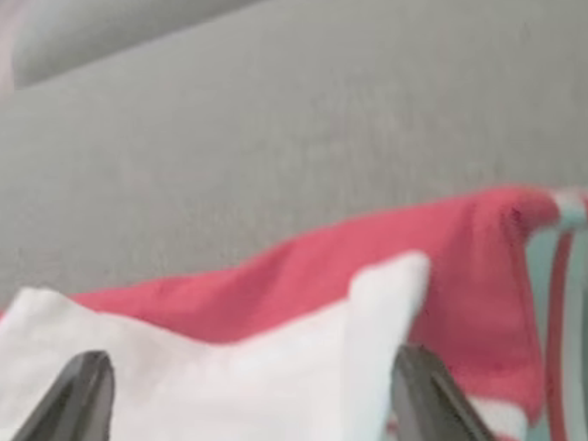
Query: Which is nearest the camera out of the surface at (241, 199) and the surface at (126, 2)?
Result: the surface at (241, 199)
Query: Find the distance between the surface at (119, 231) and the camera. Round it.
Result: 0.27 m
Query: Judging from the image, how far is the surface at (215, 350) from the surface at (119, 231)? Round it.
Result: 0.11 m
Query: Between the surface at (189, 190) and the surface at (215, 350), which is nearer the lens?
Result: the surface at (215, 350)
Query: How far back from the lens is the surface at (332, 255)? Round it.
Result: 0.19 m
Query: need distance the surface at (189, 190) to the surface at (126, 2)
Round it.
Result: 0.41 m
